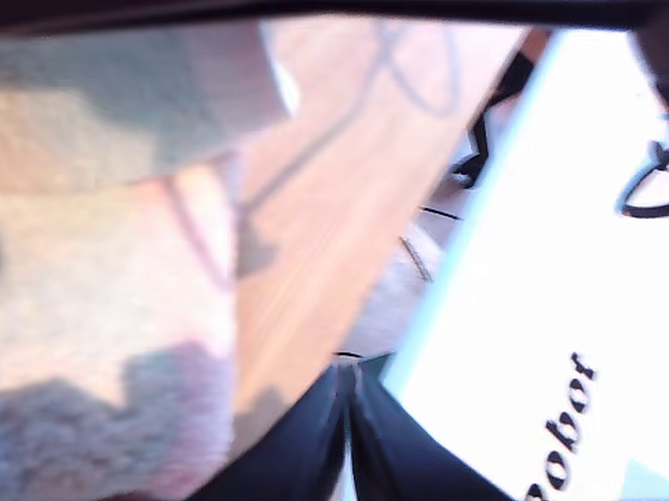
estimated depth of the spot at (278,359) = 0.192m
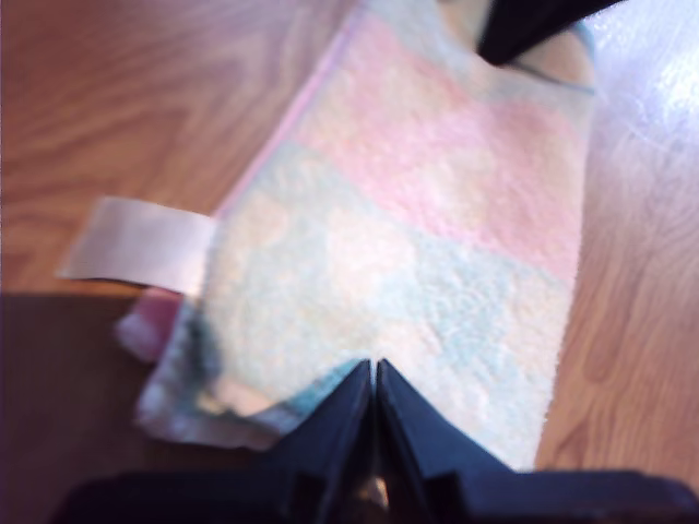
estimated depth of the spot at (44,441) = 0.124m
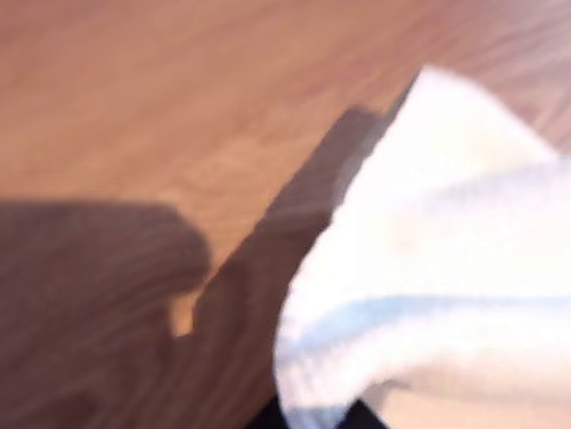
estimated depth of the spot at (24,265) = 0.230m
